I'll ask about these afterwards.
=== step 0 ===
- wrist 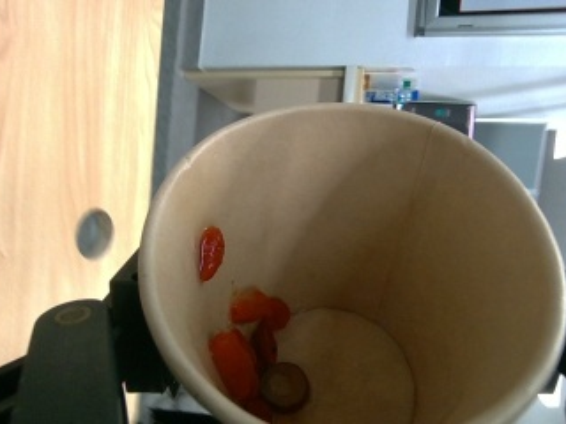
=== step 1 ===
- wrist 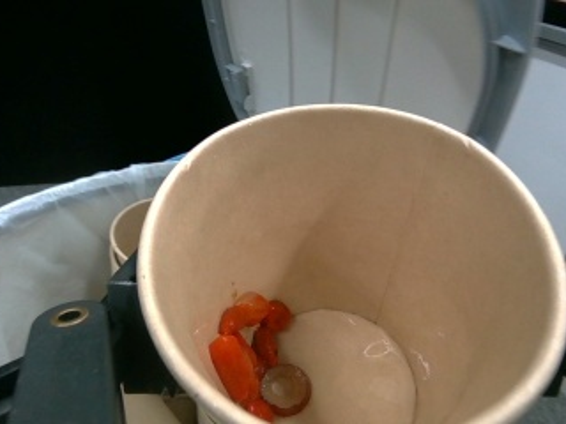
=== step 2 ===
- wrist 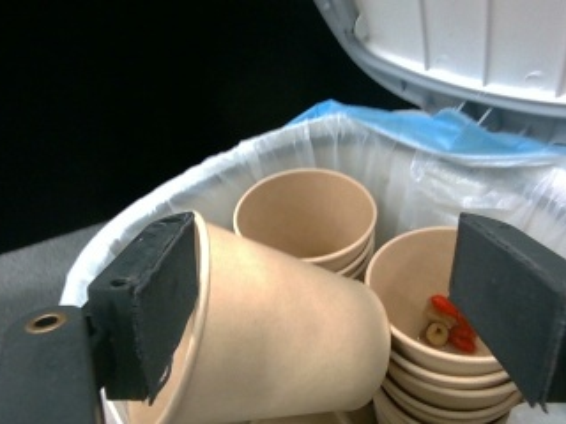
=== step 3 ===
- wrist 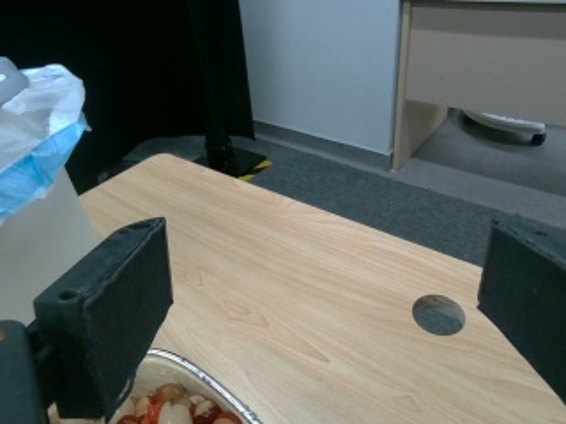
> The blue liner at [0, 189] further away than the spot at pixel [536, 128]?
No.
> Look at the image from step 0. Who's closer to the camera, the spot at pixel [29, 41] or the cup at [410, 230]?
The cup at [410, 230].
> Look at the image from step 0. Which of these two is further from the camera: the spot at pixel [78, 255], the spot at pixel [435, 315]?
The spot at pixel [78, 255].
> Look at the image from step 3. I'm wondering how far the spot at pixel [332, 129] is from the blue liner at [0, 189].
1614 mm.
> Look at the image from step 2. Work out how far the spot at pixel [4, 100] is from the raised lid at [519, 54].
660 mm.
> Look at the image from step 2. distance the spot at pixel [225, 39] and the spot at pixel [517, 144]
537 mm.
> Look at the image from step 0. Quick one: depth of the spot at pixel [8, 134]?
286 mm.
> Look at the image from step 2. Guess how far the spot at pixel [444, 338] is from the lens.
207 mm.
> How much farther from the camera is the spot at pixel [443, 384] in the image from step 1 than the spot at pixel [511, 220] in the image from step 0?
26 mm.
